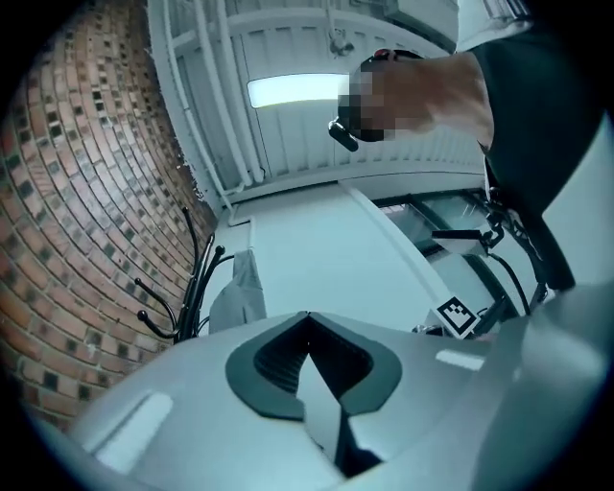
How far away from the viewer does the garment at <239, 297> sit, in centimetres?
34.3cm.
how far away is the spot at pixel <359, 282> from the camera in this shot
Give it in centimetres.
69.9cm.
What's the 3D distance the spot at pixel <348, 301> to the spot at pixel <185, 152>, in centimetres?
146.1cm.
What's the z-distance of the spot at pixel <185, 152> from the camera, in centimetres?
78.3cm.
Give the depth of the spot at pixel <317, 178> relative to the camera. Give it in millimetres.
1421mm.
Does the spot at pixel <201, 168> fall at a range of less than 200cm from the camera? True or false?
True.
